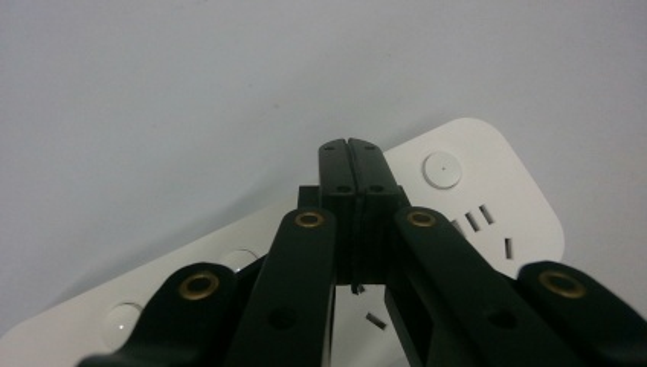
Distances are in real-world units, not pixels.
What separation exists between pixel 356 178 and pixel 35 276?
154mm

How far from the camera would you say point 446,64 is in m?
0.182

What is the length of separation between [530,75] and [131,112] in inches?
8.45

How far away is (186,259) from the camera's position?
0.121 m

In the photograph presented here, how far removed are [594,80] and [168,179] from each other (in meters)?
0.232

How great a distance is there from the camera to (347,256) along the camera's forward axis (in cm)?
8.8

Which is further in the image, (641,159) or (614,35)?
(614,35)

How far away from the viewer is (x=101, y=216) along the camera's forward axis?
155 millimetres

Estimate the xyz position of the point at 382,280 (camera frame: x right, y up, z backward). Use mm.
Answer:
(16, -26, -89)

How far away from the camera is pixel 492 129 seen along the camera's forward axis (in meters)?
0.138

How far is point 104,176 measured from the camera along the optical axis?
0.161 m

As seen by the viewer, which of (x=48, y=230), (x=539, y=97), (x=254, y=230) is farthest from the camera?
(x=539, y=97)

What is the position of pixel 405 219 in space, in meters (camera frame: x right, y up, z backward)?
(0.019, -0.008, -0.076)

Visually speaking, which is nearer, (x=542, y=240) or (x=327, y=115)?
(x=542, y=240)

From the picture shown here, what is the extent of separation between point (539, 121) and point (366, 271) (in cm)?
14.5

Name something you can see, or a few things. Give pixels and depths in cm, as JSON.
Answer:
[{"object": "power strip", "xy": [490, 201], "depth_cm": 13.0}]

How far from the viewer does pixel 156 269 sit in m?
0.120

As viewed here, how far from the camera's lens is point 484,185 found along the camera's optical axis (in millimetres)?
132
